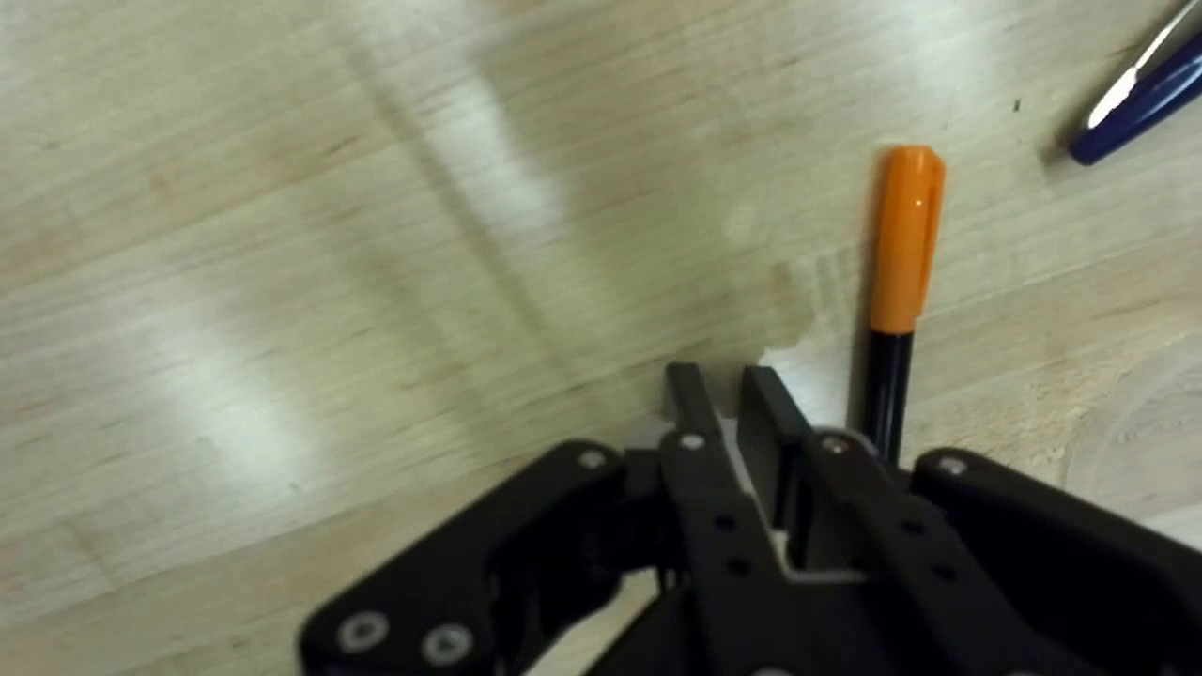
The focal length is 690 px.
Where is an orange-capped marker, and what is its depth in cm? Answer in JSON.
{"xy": [916, 165], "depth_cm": 14.8}
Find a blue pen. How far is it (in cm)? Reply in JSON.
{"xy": [1146, 97], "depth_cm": 14.0}
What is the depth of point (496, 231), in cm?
15.7
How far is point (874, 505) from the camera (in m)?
0.101
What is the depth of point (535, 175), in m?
0.153
